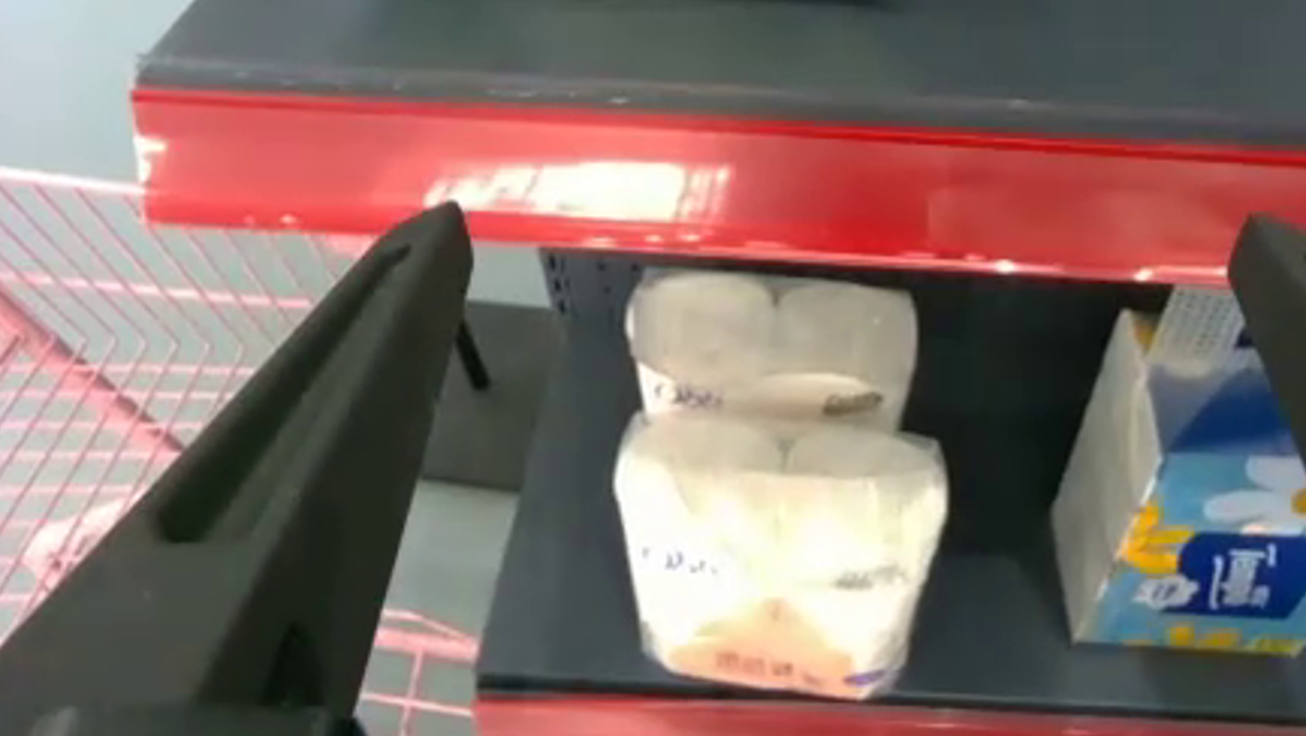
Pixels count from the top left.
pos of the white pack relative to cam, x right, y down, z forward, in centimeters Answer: (0.0, 10.7, 47.7)
